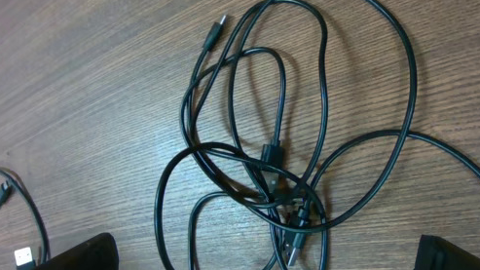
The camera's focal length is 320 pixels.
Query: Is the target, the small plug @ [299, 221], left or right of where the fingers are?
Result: Right
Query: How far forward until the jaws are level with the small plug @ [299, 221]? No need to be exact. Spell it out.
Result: Seven centimetres
